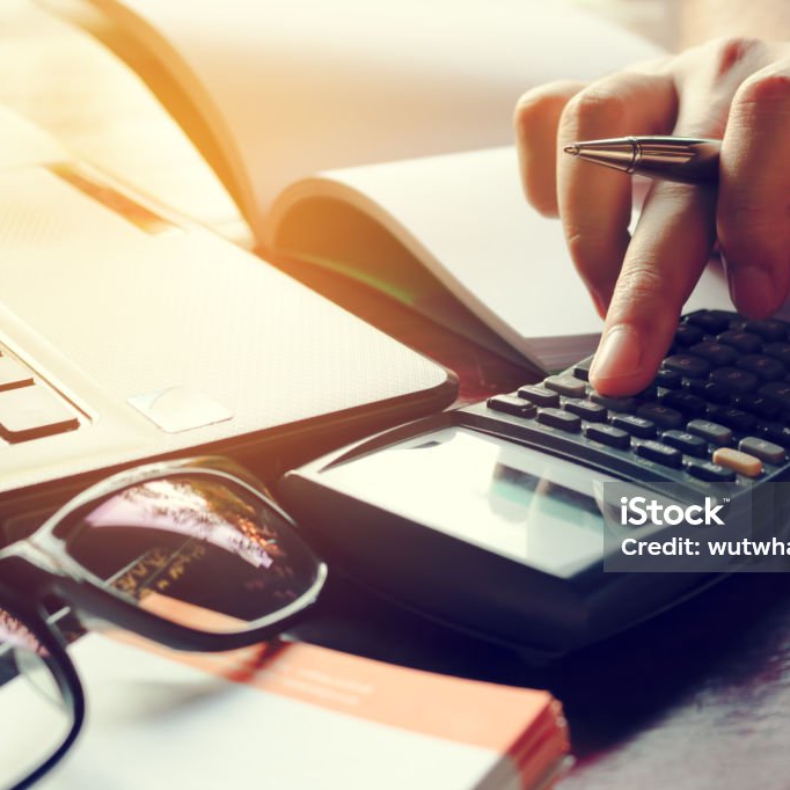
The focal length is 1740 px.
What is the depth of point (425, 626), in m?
0.340
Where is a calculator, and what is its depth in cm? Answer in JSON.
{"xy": [553, 453], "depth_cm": 37.1}
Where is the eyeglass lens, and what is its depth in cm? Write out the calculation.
Pixel: (194, 550)
Edges: (60, 527), (317, 577)
Apparent size = √((317 - 60)² + (577 - 527)²) = 262 px
Physical size ≈ 5.0 cm
Depth = focal length × physical size / apparent size = 1740 × 5.0 / 262 = 33.2 cm
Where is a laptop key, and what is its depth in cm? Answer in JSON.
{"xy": [28, 412], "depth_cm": 36.0}
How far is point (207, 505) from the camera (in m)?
0.340
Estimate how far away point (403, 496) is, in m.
0.348
